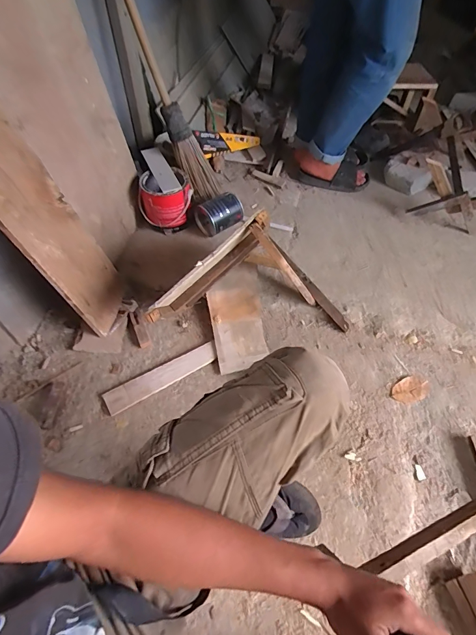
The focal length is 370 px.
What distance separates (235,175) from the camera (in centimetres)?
142.2

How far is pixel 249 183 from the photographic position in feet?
4.557

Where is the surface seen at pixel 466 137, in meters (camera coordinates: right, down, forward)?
(0.974, -0.767, 1.480)

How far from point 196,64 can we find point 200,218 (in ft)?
2.718

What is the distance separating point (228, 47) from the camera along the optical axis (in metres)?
1.742

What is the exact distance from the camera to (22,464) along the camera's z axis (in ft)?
0.930

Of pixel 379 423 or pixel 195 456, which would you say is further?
pixel 379 423

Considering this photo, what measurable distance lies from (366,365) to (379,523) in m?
0.373

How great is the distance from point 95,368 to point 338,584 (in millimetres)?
772

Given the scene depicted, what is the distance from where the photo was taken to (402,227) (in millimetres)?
1245

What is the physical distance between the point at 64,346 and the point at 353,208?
1.046 meters

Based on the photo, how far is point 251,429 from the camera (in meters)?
0.425

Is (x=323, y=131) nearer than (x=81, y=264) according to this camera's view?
No

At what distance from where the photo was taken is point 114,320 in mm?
1009

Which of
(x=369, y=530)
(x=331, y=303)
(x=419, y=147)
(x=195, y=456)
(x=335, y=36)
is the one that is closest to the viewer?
(x=195, y=456)

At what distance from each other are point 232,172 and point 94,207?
614mm

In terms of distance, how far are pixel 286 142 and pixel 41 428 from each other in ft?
4.531

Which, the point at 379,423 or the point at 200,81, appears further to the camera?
the point at 200,81

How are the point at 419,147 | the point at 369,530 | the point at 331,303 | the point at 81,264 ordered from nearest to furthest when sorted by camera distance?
the point at 369,530, the point at 81,264, the point at 331,303, the point at 419,147

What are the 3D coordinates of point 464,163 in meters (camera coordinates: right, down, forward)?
(0.954, -0.650, 1.467)

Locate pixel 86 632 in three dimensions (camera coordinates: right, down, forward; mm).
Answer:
(-133, 276, 343)

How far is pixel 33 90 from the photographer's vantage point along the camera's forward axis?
761 millimetres

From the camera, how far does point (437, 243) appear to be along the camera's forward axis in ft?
3.934
